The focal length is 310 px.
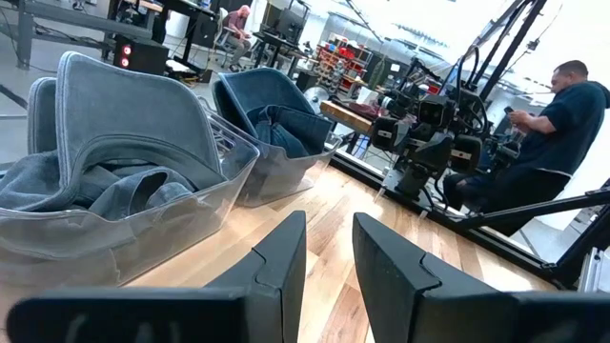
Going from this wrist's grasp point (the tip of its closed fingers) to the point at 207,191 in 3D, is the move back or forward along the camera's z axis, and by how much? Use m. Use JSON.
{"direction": "forward", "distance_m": 0.205}

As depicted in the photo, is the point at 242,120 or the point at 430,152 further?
the point at 430,152

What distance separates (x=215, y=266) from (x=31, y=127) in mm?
208

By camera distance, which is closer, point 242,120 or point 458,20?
point 242,120

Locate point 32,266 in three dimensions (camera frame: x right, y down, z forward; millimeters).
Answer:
(-195, 66, 217)

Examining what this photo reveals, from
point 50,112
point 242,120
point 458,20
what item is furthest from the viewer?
point 458,20

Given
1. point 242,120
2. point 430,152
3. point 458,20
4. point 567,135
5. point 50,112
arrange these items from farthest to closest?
point 458,20
point 567,135
point 430,152
point 242,120
point 50,112

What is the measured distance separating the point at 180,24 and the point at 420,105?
4846 mm

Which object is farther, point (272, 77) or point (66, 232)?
point (272, 77)

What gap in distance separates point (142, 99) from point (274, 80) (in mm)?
268

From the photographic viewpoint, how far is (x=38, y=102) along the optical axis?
254 mm

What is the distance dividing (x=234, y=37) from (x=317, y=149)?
454.4cm

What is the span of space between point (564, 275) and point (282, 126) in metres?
0.702

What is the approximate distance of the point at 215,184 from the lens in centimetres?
36.1

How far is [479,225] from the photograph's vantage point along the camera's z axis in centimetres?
74.0

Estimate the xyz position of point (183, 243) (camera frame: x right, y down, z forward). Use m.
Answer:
(-0.134, 0.075, 0.332)

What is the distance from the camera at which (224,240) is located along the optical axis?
38.3 centimetres

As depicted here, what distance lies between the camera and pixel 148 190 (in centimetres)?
27.3

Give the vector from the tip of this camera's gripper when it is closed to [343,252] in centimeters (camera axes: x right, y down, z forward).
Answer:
(4.4, 9.8, 35.6)

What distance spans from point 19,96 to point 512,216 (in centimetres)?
308.7

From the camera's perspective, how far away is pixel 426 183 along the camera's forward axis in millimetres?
773

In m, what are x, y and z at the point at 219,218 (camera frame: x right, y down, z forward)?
(-0.109, 0.055, 0.384)

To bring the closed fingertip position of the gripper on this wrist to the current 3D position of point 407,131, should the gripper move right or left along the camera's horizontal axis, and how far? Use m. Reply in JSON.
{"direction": "right", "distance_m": 0.182}

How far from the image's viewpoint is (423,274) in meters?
0.064

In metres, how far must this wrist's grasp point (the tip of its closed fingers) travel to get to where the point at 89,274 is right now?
0.239

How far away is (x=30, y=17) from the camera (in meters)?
2.849

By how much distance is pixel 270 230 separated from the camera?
1.452 ft
